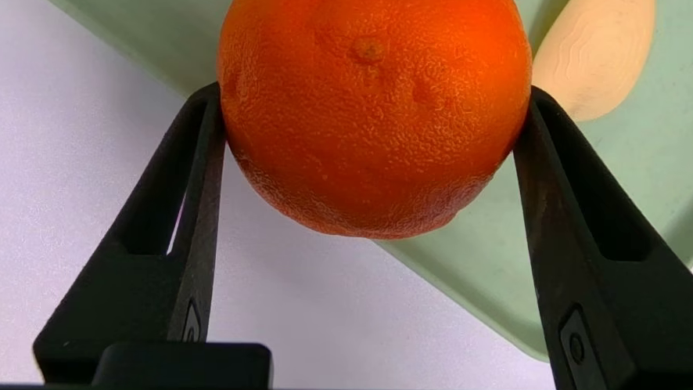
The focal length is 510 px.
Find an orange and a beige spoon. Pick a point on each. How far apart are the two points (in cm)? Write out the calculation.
Orange: pixel (376, 54), depth: about 9.1 cm
Beige spoon: pixel (595, 45), depth: about 16.6 cm
Difference in the image plane: about 8.1 cm
Depth difference = 16.6 - 9.1 = 7.5 cm
Total distance = sqrt(difference in the image plane^2 + depth difference^2) = sqrt(8.1^2 + 7.5^2) = 11.0 cm
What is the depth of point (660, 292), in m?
0.07
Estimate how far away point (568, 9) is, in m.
0.16
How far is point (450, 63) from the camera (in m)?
0.09
